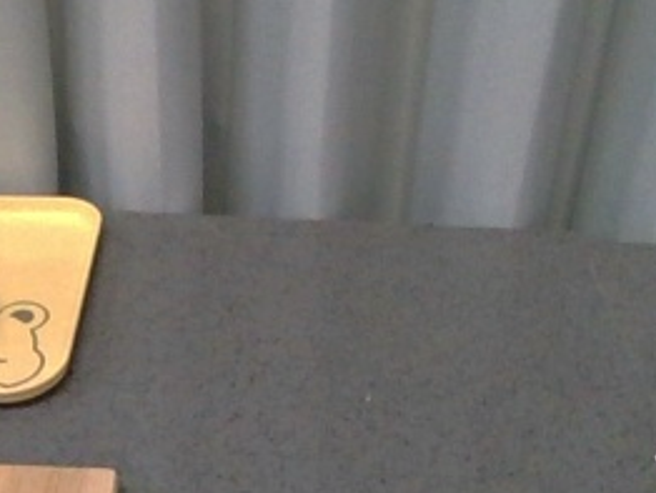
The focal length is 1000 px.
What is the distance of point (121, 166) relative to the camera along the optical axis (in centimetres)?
74.7

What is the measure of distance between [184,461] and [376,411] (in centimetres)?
11.3

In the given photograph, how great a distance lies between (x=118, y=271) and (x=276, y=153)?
6.25 inches

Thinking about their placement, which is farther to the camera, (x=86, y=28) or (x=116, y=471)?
(x=86, y=28)

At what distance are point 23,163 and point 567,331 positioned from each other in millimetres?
403

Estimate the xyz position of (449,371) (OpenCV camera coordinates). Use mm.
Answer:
(69, 73, 596)

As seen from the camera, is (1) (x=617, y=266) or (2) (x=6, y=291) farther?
(1) (x=617, y=266)

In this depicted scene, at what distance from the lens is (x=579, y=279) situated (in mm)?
704

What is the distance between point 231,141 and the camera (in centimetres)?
76.9

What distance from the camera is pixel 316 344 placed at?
613 mm

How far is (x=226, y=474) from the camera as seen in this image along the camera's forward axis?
50.4 cm

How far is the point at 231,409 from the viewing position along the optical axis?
1.803 ft

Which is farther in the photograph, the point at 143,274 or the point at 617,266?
the point at 617,266

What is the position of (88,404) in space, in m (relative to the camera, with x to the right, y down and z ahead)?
(-0.133, 0.088, 0.545)

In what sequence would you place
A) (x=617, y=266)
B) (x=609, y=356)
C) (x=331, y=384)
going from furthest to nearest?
(x=617, y=266) → (x=609, y=356) → (x=331, y=384)

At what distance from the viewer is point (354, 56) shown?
2.330 feet

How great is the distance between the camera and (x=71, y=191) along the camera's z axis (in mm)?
779

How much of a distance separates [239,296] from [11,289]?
15.0 cm

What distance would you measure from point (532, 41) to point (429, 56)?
0.252 feet

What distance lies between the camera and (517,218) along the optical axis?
76.4 cm

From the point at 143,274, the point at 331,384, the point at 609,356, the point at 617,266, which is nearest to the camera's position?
the point at 331,384

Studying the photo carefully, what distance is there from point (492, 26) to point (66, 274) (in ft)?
1.10

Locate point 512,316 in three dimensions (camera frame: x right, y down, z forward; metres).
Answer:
(0.115, 0.045, 0.655)
